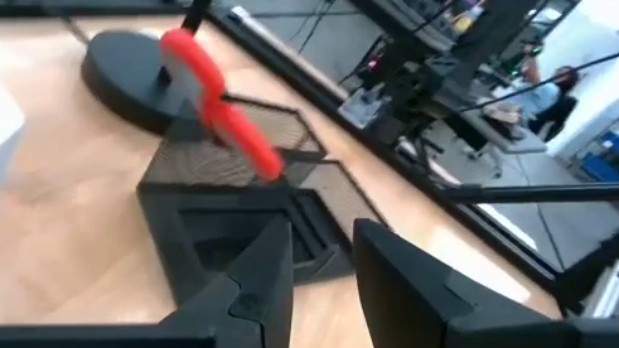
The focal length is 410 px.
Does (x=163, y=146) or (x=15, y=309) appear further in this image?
(x=163, y=146)

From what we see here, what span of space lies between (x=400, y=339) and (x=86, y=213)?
25.3 centimetres

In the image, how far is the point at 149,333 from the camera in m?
0.04

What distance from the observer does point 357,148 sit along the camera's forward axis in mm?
634

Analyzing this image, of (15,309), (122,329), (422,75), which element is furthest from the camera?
(422,75)

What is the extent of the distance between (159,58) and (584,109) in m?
5.56

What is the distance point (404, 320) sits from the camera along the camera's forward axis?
0.245 ft

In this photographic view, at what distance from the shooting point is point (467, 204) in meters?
0.66

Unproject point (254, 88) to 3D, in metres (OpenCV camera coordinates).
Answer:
(-0.079, -0.120, 0.570)

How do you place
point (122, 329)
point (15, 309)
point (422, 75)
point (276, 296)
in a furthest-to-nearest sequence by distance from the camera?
1. point (422, 75)
2. point (15, 309)
3. point (276, 296)
4. point (122, 329)

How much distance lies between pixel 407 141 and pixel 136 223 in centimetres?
48.9

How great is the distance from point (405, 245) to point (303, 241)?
0.798ft

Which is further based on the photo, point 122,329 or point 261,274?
point 261,274

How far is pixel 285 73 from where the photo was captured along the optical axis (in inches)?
25.71

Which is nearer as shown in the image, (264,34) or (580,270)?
(580,270)

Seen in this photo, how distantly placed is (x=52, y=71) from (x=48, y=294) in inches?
8.85

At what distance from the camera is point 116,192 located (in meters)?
0.29

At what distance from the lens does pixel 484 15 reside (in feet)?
1.84

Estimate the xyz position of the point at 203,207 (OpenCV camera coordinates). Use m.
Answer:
(-0.083, 0.026, 0.313)

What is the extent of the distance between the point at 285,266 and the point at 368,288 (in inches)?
0.91

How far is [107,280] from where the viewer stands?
9.55 inches

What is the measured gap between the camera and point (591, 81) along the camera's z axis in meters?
4.78

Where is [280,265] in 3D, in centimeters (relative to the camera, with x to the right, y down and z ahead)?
(-0.6, 1.7, 7.8)
